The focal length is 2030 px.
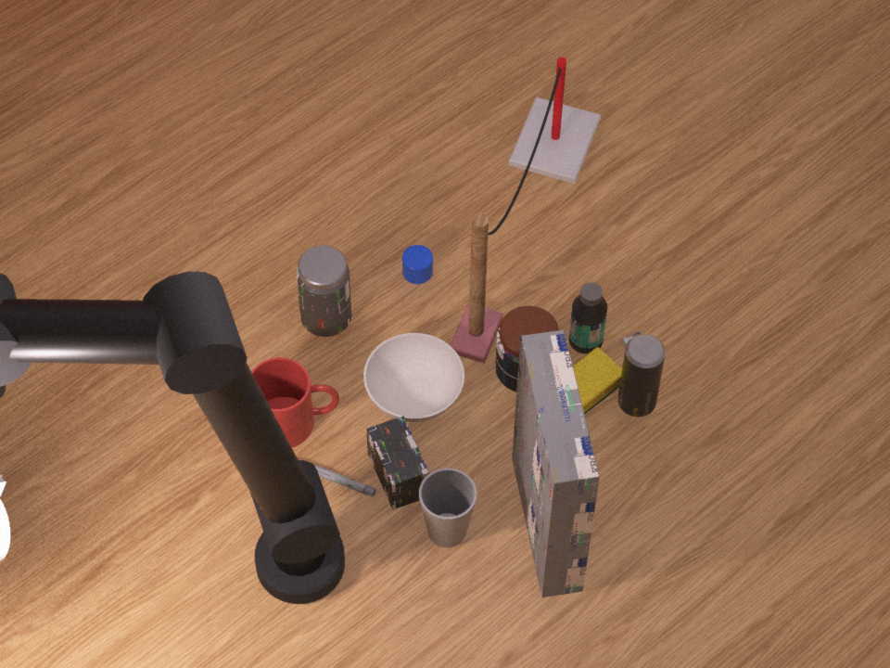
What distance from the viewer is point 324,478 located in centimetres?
270.3

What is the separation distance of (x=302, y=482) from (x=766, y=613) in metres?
0.636

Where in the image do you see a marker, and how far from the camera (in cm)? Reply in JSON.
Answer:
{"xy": [345, 481], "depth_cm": 269.3}

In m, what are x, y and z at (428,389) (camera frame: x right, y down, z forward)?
(-0.022, 0.076, 2.782)

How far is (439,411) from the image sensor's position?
2.713 meters

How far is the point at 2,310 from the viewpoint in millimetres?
2139

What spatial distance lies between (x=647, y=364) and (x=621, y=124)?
0.526 metres

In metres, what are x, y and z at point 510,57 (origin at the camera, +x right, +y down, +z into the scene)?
(0.100, -0.424, 3.113)

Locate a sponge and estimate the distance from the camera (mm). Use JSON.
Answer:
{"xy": [596, 378], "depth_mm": 2764}

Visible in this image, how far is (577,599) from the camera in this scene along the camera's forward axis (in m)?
2.615

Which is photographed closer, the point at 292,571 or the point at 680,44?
the point at 292,571

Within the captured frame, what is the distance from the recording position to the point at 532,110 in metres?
3.037

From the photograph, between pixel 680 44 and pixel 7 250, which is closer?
pixel 7 250

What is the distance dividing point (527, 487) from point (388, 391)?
0.904ft

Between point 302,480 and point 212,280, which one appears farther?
point 302,480

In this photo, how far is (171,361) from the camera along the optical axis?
2.072 m

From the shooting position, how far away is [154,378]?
2.793 metres

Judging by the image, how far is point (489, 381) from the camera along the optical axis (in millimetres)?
2794

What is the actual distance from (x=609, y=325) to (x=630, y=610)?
43.9 cm
